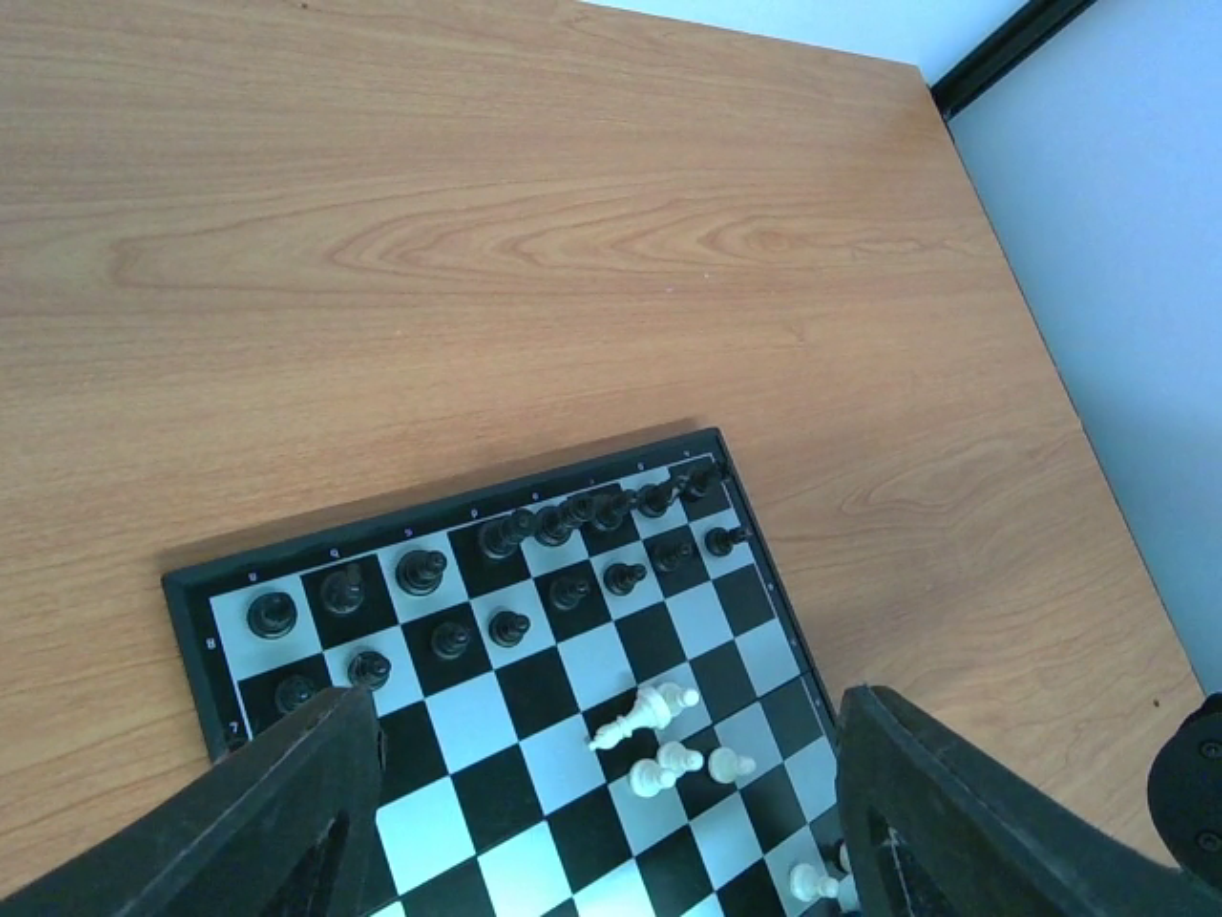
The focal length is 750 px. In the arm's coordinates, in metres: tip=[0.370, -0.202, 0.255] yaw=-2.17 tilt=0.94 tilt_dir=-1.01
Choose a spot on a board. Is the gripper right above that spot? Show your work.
Board: at (506, 820)
Where the gripper would land: (315, 761)
Gap right in the picture ≈ 0.075 m
Gap up in the picture ≈ -0.023 m
Picture right, in the arm's axes = (cos(yaw), sin(yaw)) = (cos(-2.17), sin(-2.17)) = (-0.564, -0.826)
Picture up, in the arm's axes = (-sin(yaw), cos(yaw)) = (0.826, -0.564)
Move = gap right * picture right + gap up * picture up = 0.075 * (-0.564, -0.826) + (-0.023) * (0.826, -0.564) = (-0.061, -0.049) m
New position = tip + move = (0.370, -0.202) + (-0.061, -0.049) = (0.309, -0.251) m
Length of the move = sqrt((-0.061)^2 + (-0.049)^2) = 0.078 m
Lined up (within 0.02 m)? 0.078 >= 0.02, so no
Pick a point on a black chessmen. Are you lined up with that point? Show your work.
Black chessmen: at (273, 612)
Where the gripper would land: (315, 761)
Gap right in the picture ≈ -0.026 m
Gap up in the picture ≈ 0.052 m
Picture right, in the arm's axes = (cos(yaw), sin(yaw)) = (cos(-2.17), sin(-2.17)) = (-0.564, -0.826)
Picture up, in the arm's axes = (-sin(yaw), cos(yaw)) = (0.826, -0.564)
Move = gap right * picture right + gap up * picture up = -0.026 * (-0.564, -0.826) + 0.052 * (0.826, -0.564) = (0.058, -0.008) m
New position = tip + move = (0.370, -0.202) + (0.058, -0.008) = (0.428, -0.210) m
Length of the move = sqrt(0.058^2 + (-0.008)^2) = 0.059 m
Lined up (within 0.02 m)? 0.059 >= 0.02, so no
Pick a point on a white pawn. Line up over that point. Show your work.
White pawn: at (728, 765)
Where the gripper would land: (315, 761)
Gap right in the picture ≈ 0.183 m
Gap up in the picture ≈ -0.001 m
Picture right, in the arm's axes = (cos(yaw), sin(yaw)) = (cos(-2.17), sin(-2.17)) = (-0.564, -0.826)
Picture up, in the arm's axes = (-sin(yaw), cos(yaw)) = (0.826, -0.564)
Move = gap right * picture right + gap up * picture up = 0.183 * (-0.564, -0.826) + (-0.001) * (0.826, -0.564) = (-0.104, -0.151) m
New position = tip + move = (0.370, -0.202) + (-0.104, -0.151) = (0.266, -0.353) m
Length of the move = sqrt((-0.104)^2 + (-0.151)^2) = 0.183 m
Lined up before moving (within 0.02 m)? 0.183 >= 0.02, so no
